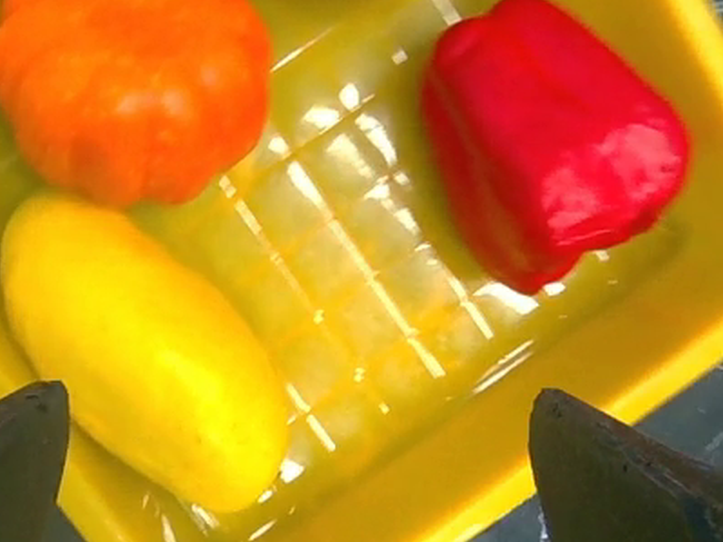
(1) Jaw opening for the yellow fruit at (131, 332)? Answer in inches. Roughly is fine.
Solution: 2 inches
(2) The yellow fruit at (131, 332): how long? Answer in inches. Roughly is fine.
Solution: close to 4 inches
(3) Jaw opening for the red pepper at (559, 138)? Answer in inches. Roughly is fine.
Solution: Somewhere near 3 inches.
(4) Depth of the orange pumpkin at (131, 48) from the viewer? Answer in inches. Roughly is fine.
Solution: Looks like 8 inches.
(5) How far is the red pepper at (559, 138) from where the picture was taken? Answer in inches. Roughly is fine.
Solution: I'd estimate 9 inches.
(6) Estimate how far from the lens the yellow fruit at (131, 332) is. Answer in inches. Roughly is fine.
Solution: 9 inches.
